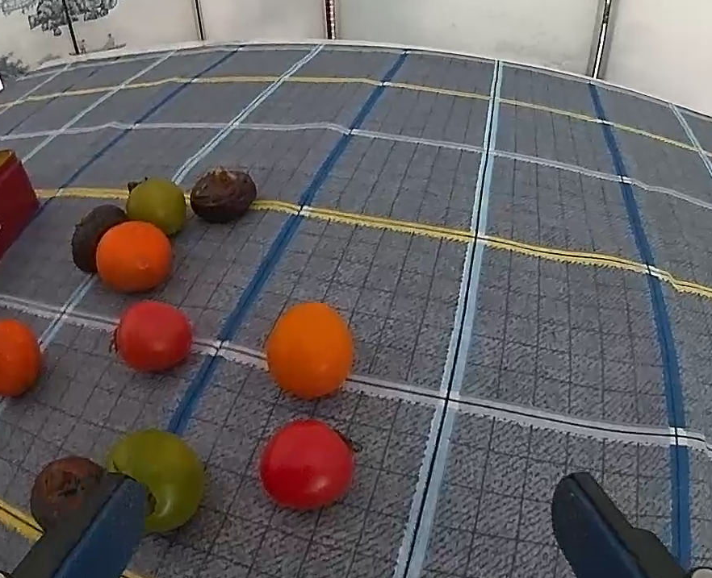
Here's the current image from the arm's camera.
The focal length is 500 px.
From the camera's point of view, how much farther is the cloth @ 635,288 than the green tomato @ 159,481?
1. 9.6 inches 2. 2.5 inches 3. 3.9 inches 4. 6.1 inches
3. 3.9 inches
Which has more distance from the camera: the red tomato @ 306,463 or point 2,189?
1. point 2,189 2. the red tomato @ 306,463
1. point 2,189
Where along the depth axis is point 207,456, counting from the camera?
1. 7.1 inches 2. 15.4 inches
1. 7.1 inches
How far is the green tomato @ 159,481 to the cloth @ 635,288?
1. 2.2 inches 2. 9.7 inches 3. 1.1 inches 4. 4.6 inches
2. 9.7 inches
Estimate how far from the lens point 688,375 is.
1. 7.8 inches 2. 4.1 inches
1. 7.8 inches
